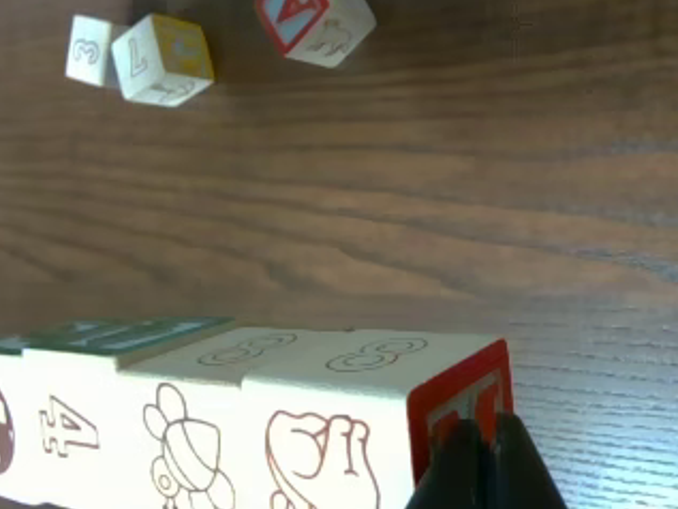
Q: How far is pixel (463, 311) from me, looking through this camera, in m?
A: 0.267
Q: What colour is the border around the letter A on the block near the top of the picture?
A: The border around the letter A is red.
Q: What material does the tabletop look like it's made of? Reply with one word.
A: Wood
Q: What distance is the red-lettered cube at pixel (315, 11) from the camera at, in m?
A: 0.265
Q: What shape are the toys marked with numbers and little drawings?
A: Cube-shaped
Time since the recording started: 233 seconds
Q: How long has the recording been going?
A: The recording has been going for 233 seconds.
Q: Which is further into the scene, pixel (73, 306) or pixel (364, 178)?
A: pixel (73, 306)
